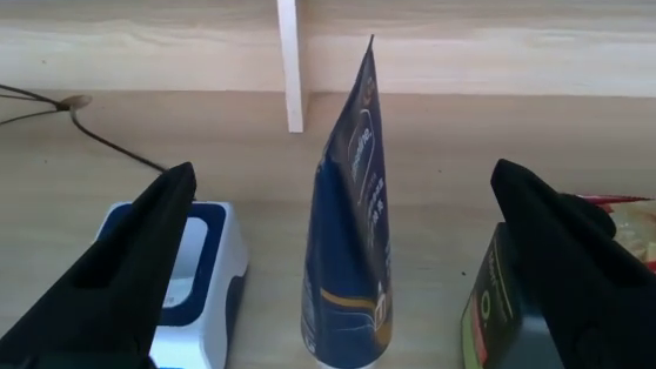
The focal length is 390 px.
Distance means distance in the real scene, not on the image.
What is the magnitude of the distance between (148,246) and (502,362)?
177mm

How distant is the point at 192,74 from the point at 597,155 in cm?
48.5

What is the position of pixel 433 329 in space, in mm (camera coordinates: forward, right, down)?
(262, 71, 99)

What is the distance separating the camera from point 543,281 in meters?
0.098

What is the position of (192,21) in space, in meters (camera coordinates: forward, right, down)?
(0.454, -0.162, -0.194)

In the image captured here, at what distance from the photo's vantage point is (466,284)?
291 millimetres

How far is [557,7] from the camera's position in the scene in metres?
0.379

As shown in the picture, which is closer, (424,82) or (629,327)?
(629,327)

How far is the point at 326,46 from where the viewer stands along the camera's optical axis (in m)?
0.439

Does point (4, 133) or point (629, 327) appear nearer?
point (629, 327)

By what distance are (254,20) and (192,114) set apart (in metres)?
0.141

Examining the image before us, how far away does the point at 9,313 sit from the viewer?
0.276 m

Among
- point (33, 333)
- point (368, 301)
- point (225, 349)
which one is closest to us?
point (33, 333)

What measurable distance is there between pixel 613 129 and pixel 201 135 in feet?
1.510

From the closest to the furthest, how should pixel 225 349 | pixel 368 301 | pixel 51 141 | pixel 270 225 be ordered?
pixel 368 301, pixel 225 349, pixel 270 225, pixel 51 141

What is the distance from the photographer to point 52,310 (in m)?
0.067

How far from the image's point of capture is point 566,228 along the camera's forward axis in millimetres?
96

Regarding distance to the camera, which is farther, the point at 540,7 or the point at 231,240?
the point at 540,7

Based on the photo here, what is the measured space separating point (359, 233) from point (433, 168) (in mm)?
268

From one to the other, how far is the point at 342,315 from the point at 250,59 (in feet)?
1.290

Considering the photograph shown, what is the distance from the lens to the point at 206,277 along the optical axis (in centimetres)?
23.2

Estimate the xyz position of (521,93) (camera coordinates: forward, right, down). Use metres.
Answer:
(0.458, 0.227, -0.107)

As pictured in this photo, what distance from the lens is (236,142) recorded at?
1.425 ft
